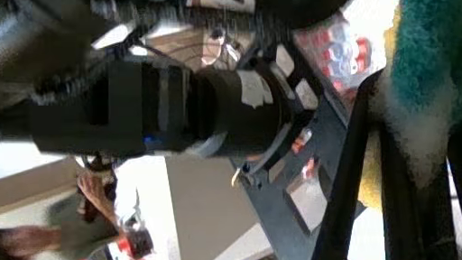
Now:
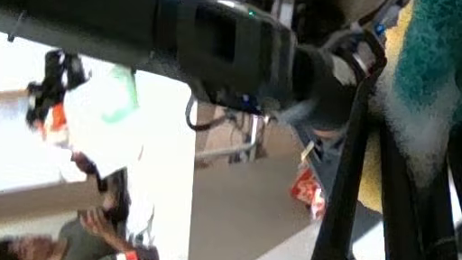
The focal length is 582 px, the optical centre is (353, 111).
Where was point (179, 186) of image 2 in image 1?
[154, 173]
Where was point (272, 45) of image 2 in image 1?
[159, 90]
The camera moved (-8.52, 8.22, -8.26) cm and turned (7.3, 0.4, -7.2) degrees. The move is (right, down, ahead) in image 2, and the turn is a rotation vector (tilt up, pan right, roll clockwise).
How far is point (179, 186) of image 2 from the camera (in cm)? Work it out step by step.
In image 1: (154, 173)
Lens distortion: small
Without the rotation = (154, 173) rotated by (-7.3, -0.4, 7.2) degrees = (135, 223)
Disparity in x = 135 - 179 = -44 px
Pixels from centre = 135 - 353 = -218 px
Depth = (focal length * move right - pixels from centre * move ahead) / disparity = (582 * (-8.52) - (-218) * (-8.26)) / (-44) = (-4958.64 - 1800.68) / (-44) = -6759.32 / (-44) = 153.6 cm
